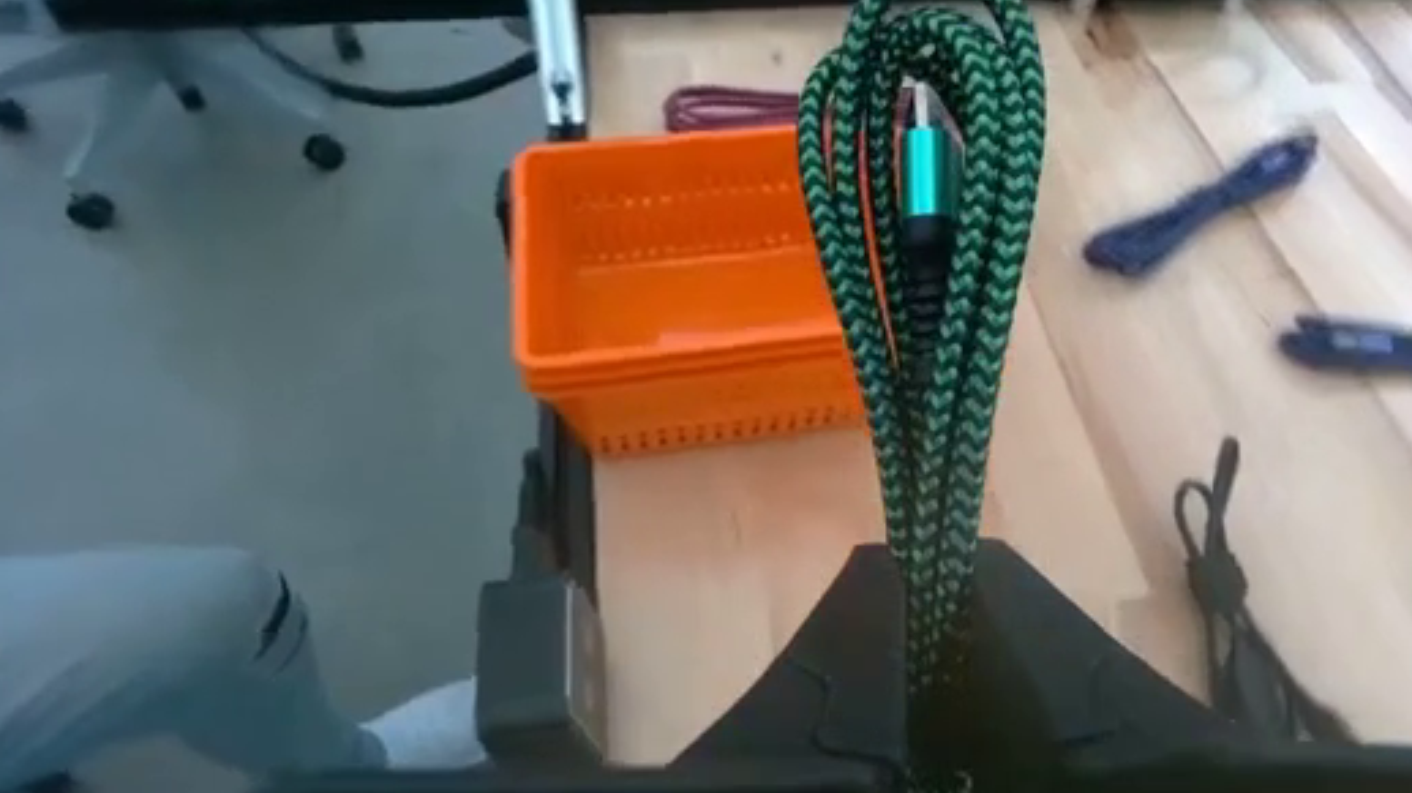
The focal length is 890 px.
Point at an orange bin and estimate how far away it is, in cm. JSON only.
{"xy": [682, 352], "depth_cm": 27.9}
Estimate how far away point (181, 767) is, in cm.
102.5
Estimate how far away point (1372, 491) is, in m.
0.352
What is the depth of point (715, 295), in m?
0.374
